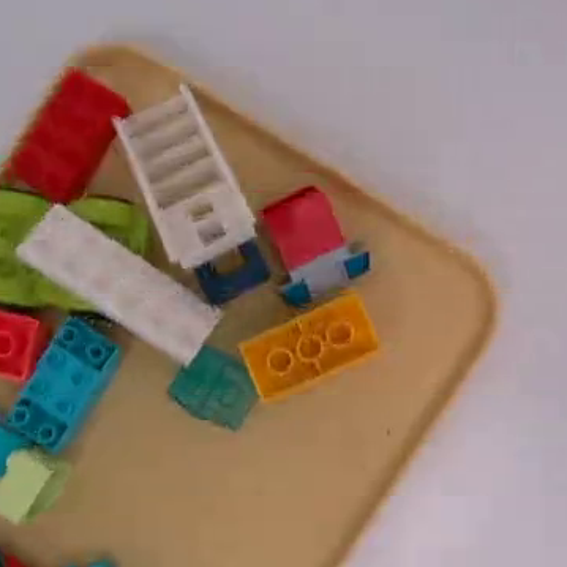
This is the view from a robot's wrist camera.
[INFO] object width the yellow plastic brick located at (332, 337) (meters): 0.032
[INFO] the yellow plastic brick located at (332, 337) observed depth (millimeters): 303
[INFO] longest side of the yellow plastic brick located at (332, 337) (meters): 0.063
